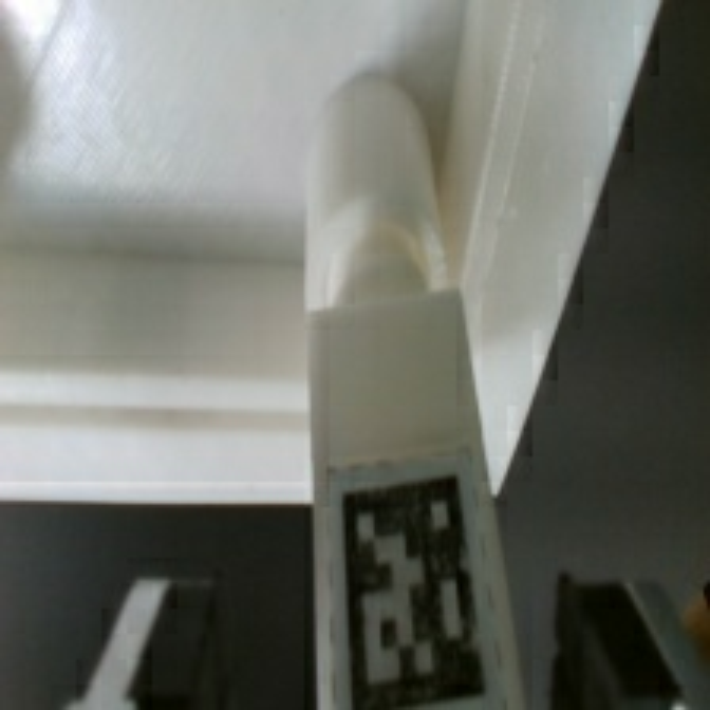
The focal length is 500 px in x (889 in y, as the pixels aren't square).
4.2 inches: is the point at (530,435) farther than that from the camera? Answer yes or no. Yes
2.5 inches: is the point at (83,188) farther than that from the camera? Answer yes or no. Yes
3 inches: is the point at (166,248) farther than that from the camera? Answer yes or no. Yes
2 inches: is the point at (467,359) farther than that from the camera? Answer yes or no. Yes
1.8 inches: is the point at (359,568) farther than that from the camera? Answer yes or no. Yes
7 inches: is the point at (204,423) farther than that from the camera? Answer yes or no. No
